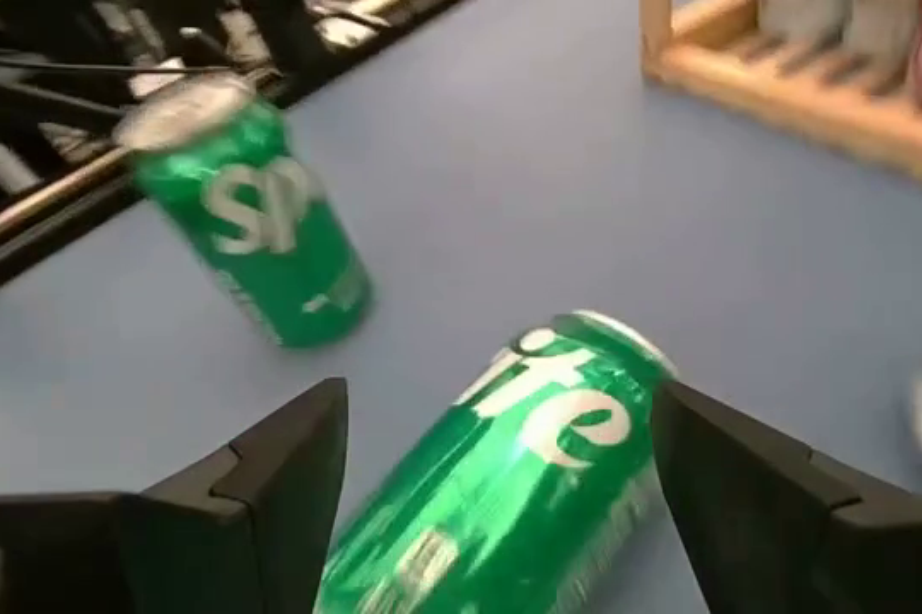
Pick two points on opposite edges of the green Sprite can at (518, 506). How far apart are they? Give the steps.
Physical size ≈ 6.0 cm
Edge pixels: (427, 431), (598, 573)
Apparent size = sqrt((598 - 427)^2 + (573 - 431)^2) = 222 px
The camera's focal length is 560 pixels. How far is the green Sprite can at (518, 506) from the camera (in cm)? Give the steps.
Distance = focal length * physical size / apparent size = 560 * 6.0 / 222 = 15.1 cm
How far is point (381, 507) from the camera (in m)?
0.149
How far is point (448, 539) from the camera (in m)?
0.136
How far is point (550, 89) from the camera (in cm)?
43.1
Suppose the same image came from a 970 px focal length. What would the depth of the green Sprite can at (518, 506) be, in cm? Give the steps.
Distance = focal length * physical size / apparent size = 970 * 6.0 / 222 = 26.2 cm
